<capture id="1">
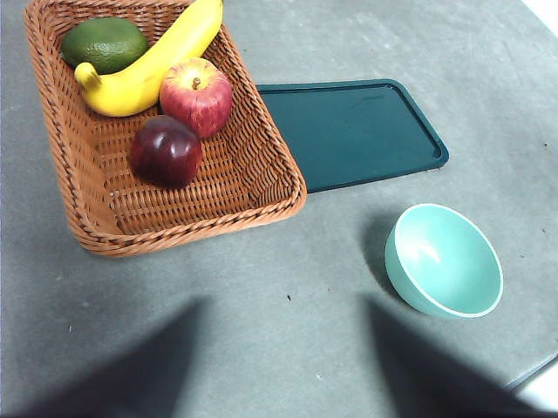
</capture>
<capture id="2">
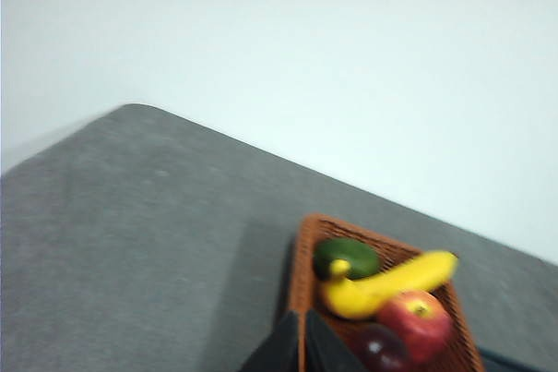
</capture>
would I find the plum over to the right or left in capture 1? left
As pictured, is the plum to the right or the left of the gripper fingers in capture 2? right
